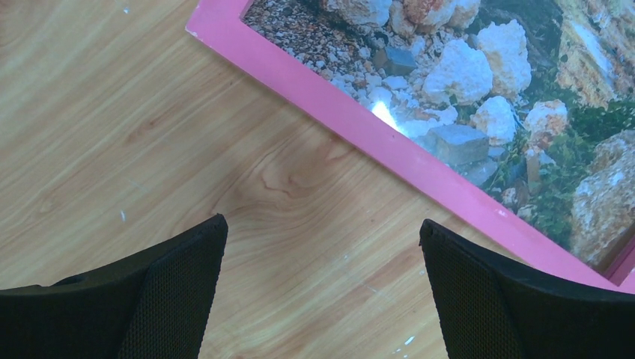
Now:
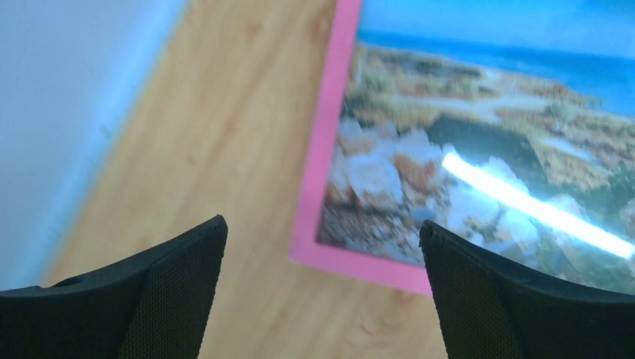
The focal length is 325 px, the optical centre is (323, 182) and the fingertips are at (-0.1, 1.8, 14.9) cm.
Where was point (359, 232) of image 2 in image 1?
[307, 48]
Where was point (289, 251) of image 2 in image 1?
[193, 15]
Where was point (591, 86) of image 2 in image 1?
out of view
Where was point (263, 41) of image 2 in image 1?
out of view
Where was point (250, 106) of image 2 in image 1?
out of view
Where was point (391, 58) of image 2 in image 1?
out of view
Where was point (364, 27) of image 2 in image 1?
out of view
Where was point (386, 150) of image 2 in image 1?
out of view
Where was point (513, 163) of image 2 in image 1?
[532, 40]
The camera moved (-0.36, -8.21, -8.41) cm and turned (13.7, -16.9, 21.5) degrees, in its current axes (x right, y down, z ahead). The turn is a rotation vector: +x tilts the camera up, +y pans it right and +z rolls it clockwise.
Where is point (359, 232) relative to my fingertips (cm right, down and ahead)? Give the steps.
Match in image 1: (307, 48)
Lens distortion: small
Without the rotation = (307, 48) rotated by (-13.7, 16.9, -21.5) degrees = (368, 127)
Parallax in y = 127 - 232 = -105 px
Pixels from centre = 127 - 182 = -55 px
Depth = (focal length * move down - pixels from centre * move ahead) / parallax = (325 * (-8.21) - (-55) * (-8.41)) / (-105) = (-2668.25 - 462.55) / (-105) = -3130.8 / (-105) = 29.8 cm
Right of the camera = (x - centre x) * depth / focal length = (359 - 323) * 29.8 / 325 = 3.3 cm
Down from the camera = (y - centre y) * depth / focal length = (232 - 182) * 29.8 / 325 = 4.6 cm
Offset = (right, down, depth) - fingertips = (3.3, 4.6, 29.8) - (-0.1, 1.8, 14.9) = (3.4, 2.8, 14.9) cm
Would the fingertips close on that exact spot? no
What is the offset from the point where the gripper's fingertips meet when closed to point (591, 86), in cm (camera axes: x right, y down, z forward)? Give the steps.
Match in image 1: out of view, so can't triangulate
Depth by eye ≈ 25.7 cm
Right of the camera ≈ 21.6 cm
Down from the camera ≈ -7.8 cm
Offset = (right, down, depth) - fingertips = (21.6, -7.8, 25.7) - (-0.1, 1.8, 14.9) = (21.7, -9.6, 10.8) cm
Would the fingertips close on that exact spot? no
